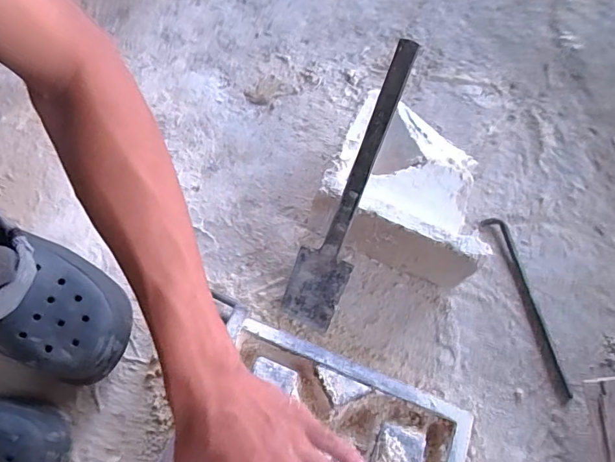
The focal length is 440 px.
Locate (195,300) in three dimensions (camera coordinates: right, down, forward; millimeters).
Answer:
(-80, 49, 312)

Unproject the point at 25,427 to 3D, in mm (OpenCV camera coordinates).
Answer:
(-261, 182, 406)

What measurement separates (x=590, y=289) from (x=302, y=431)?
444 mm

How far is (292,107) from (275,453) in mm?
477

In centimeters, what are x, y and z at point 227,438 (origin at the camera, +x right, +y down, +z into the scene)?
(-5.4, 14.1, 29.8)

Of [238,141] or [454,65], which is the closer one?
[238,141]

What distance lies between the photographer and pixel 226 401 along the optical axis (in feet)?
1.008

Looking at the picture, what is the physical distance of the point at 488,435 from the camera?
49.1 centimetres

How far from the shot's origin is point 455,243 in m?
0.467

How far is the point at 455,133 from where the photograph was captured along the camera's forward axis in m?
0.657

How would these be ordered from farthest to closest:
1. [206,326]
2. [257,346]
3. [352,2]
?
[352,2]
[257,346]
[206,326]

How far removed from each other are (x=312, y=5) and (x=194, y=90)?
270mm

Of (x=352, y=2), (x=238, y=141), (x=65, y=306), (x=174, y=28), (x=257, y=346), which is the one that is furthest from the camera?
(x=352, y=2)

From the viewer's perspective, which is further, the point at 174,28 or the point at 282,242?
the point at 174,28

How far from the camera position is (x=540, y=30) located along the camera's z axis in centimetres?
75.6

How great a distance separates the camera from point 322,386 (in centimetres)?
37.7

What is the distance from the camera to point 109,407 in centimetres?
47.6

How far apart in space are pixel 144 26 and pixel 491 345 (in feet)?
2.257

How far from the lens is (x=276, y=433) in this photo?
0.313 m

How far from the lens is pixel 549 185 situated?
2.066 ft

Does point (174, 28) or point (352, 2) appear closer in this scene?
point (174, 28)

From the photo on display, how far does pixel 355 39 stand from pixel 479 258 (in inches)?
17.47

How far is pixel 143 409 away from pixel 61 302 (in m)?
0.145
